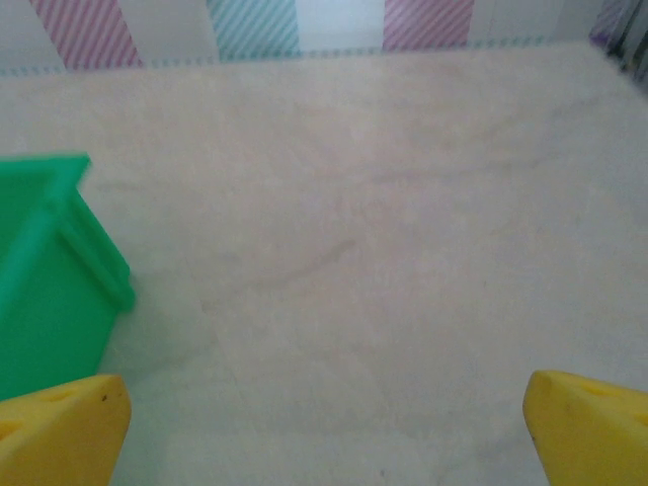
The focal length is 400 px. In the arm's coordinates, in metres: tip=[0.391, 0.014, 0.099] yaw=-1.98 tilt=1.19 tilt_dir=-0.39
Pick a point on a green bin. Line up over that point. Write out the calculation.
Green bin: at (66, 289)
Going straight down, the gripper lands at: (335, 478)
Offset right in the picture: about -0.109 m
Offset up in the picture: about 0.061 m
Picture right, in the arm's axes = (cos(yaw), sin(yaw)) = (cos(-1.98), sin(-1.98)) = (-0.398, -0.917)
Picture up, in the arm's axes = (-sin(yaw), cos(yaw)) = (0.917, -0.398)
Move = offset right * picture right + offset up * picture up = -0.109 * (-0.398, -0.917) + 0.061 * (0.917, -0.398) = (0.099, 0.076) m
Goal = tip + move = (0.391, 0.014) + (0.099, 0.076) = (0.490, 0.090) m
Length of the move = sqrt(0.099^2 + 0.076^2) = 0.125 m
Lined up to begin with (within 0.02 m)? 0.125 >= 0.02, so no
